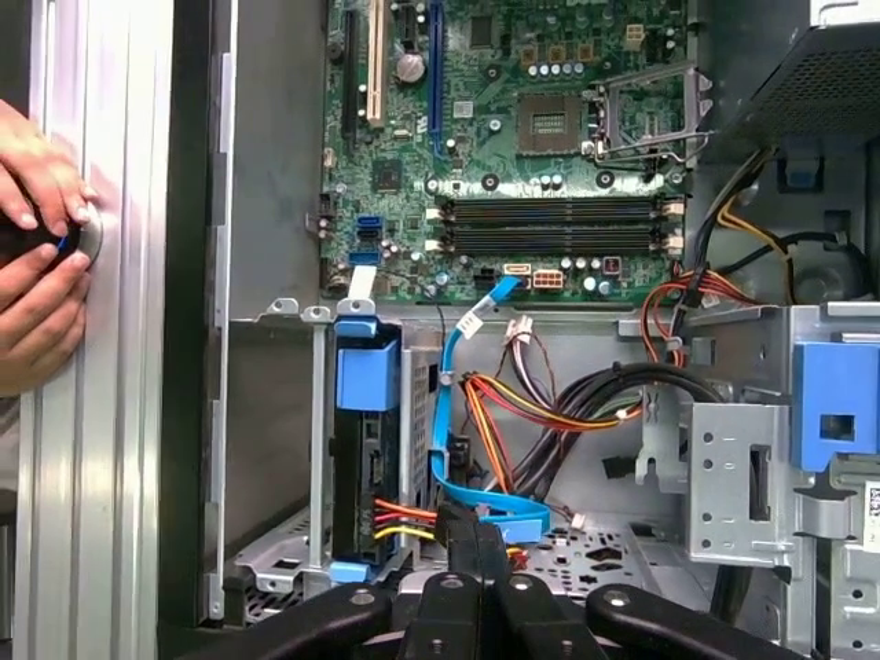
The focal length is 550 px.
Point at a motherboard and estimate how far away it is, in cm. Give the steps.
Position in the image: (505, 136)
Endpoints: (324, 148), (682, 153)
Size in the image = √((682 − 324)² + (153 − 148)²) = 358 px
Real size ≈ 24.1 cm
Depth = focal length × real size ÷ size in the image = 550 × 24.1 ÷ 358 = 37.0 cm
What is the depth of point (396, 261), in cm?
38.0
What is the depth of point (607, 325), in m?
0.36
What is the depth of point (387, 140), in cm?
38.3
